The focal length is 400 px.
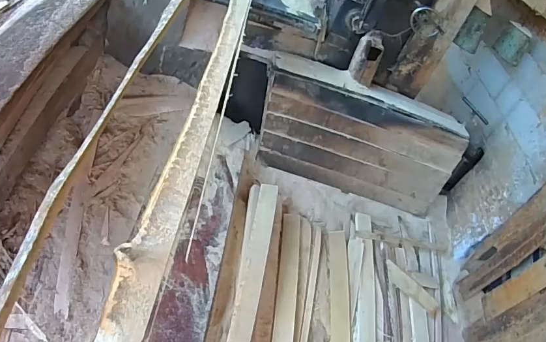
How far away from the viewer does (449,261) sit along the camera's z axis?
7.496 feet

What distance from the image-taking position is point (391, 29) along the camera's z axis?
6.403 ft

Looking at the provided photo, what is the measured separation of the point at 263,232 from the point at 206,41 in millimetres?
1101

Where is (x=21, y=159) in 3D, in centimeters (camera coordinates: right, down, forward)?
(-106.1, -8.4, 146.6)

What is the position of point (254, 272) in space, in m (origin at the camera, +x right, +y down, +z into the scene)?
(-0.079, 0.449, 1.748)

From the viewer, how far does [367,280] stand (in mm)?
1991

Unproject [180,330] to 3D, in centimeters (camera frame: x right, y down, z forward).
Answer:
(-34.9, 61.0, 142.5)

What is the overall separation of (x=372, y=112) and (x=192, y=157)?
4.376ft

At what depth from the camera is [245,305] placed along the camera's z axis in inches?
63.93

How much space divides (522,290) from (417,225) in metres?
0.857

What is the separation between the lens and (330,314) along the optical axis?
1.852 m

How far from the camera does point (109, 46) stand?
6.792 ft

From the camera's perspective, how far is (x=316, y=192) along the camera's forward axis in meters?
2.435

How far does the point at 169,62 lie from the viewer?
2.171m

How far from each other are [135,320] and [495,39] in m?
2.239

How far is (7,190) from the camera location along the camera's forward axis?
4.507 feet

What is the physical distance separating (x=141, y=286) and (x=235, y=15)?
1.197 m
